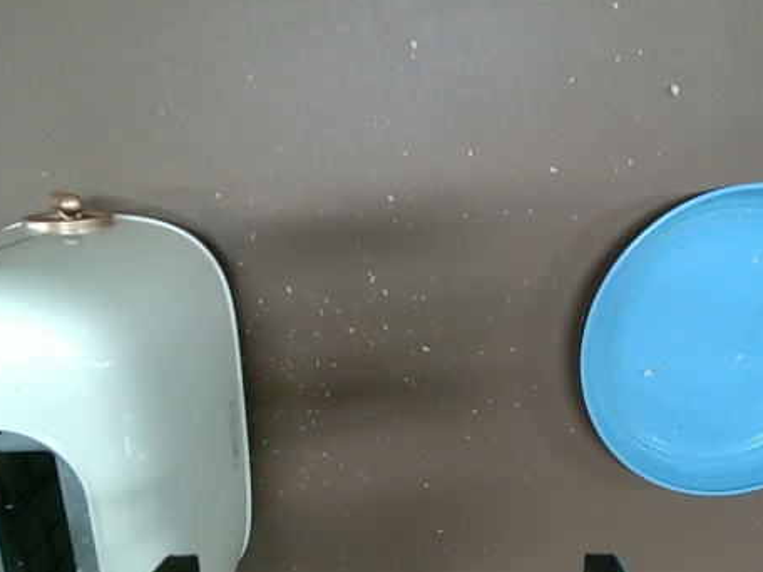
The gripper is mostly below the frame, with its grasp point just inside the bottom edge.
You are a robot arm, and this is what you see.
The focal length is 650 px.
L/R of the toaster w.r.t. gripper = left
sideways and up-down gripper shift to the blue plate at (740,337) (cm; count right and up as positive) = [+20.0, +3.2]
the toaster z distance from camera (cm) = 21.5
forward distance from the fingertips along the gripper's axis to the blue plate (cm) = 24.3
